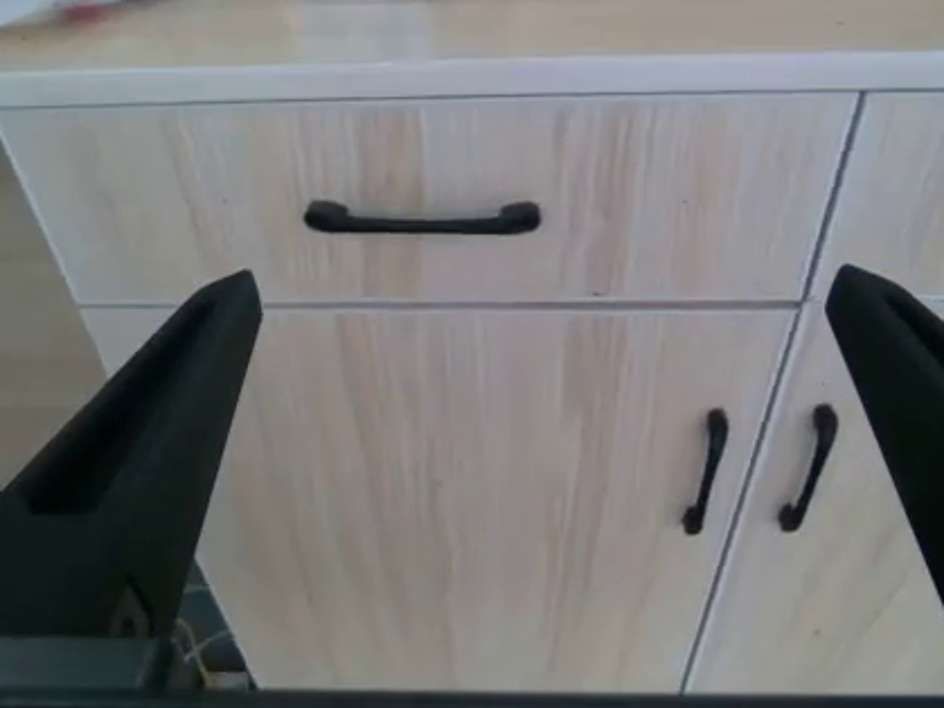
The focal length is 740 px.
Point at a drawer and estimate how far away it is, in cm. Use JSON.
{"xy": [674, 183], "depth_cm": 42.9}
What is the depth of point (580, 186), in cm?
42.6
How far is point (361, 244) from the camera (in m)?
0.450
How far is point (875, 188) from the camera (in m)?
0.439
